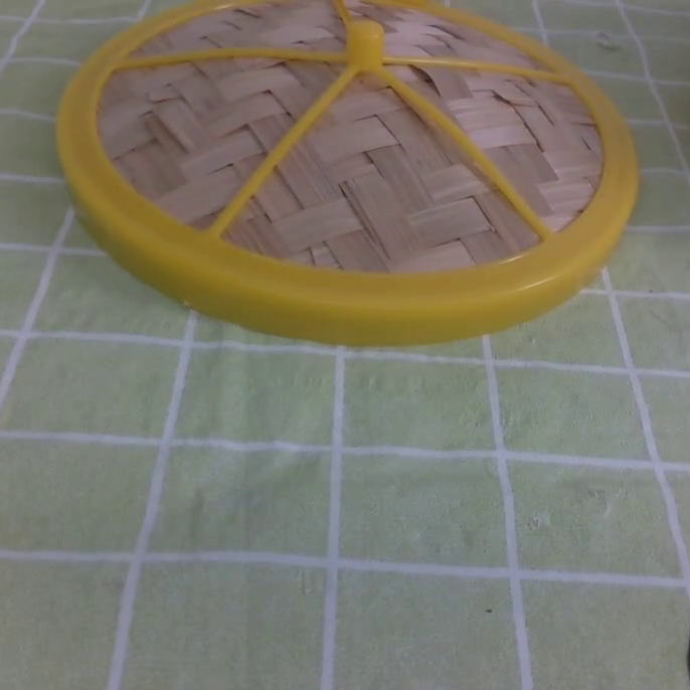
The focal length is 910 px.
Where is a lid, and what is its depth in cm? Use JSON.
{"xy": [355, 169], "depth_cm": 30.7}
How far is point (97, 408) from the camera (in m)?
0.263
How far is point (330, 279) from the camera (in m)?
0.283
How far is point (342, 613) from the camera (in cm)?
22.8
